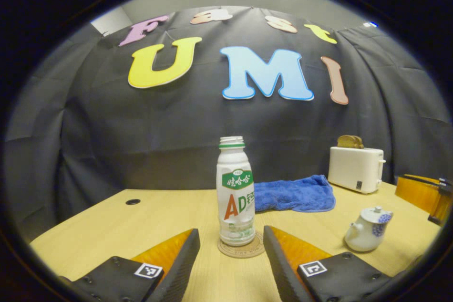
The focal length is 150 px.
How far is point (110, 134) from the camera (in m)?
0.489
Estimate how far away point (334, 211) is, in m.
0.294
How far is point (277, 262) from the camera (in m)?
0.078
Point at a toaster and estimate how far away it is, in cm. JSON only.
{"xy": [355, 162], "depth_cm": 38.1}
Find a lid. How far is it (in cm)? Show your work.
Location: (230, 141)
Opposite edges: (219, 142), (243, 141)
Span in pixels = √((243 − 219)² + (142 − 141)²) = 24 px
Physical span ≈ 3.5 cm
Distance = focal length × physical span ÷ span in pixels = 150 × 3.5 ÷ 24 = 21.9 cm
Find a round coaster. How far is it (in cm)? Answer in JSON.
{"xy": [253, 248], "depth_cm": 21.6}
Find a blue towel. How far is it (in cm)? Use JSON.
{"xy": [304, 195], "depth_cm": 38.4}
